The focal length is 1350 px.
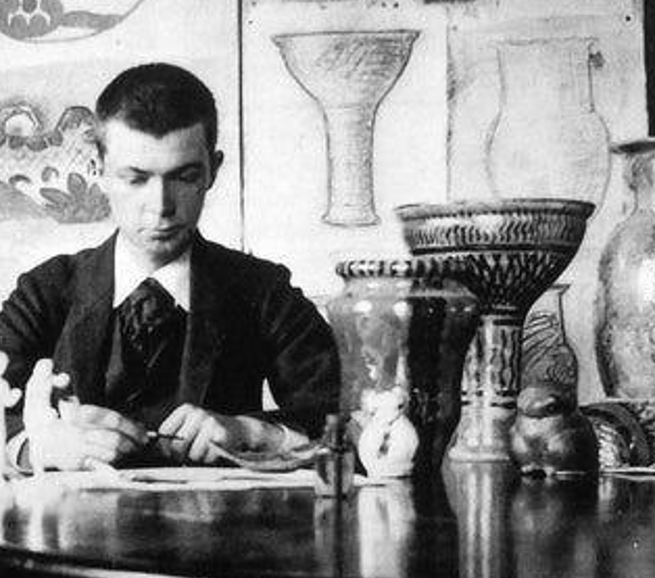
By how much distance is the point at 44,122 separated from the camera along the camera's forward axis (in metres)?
2.59

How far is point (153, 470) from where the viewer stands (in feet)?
5.56

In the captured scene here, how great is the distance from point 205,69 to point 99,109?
0.22 metres

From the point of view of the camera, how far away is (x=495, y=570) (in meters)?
0.91

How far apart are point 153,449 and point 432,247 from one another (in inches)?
19.9

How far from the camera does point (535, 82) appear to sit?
2.55 metres

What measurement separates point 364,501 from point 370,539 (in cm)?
30

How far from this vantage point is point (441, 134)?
8.41ft

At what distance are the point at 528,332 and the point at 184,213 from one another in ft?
2.22

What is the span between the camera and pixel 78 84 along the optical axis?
261cm

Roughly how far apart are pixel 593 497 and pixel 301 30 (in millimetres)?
1372

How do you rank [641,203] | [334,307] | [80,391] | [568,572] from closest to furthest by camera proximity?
[568,572], [334,307], [641,203], [80,391]

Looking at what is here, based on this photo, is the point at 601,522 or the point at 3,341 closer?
the point at 601,522

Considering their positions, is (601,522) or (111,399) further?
(111,399)

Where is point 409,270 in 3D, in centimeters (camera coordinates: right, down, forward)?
(10, -2, 162)

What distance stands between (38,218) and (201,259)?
33 cm

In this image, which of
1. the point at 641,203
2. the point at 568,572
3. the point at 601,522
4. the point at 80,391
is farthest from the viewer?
the point at 80,391

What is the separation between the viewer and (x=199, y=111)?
256 centimetres

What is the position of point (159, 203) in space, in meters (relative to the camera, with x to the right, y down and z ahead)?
(-0.31, -0.16, 2.52)

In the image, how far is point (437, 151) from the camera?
2.56 metres

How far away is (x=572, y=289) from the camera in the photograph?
100 inches

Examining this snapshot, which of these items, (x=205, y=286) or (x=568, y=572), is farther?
(x=205, y=286)

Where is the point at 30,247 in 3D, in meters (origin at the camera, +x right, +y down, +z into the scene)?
(-0.57, -0.08, 2.57)
